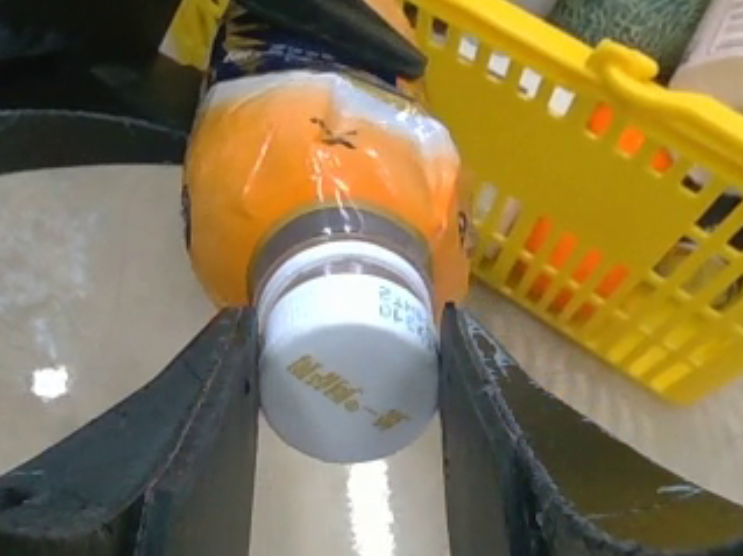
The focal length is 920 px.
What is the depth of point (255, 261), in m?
0.17
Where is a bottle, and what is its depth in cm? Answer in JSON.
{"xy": [327, 222], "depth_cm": 16.0}
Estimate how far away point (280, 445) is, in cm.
49.8
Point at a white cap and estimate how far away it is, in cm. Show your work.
Pixel: (348, 357)
Edge pixels: (345, 240), (350, 461)
Size in pixels = √((350 − 345)² + (461 − 240)²) = 221 px
True size ≈ 3.6 cm
Distance from the camera = focal length × true size / size in pixels = 920 × 3.6 / 221 = 15.0 cm
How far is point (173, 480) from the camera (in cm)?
7.9
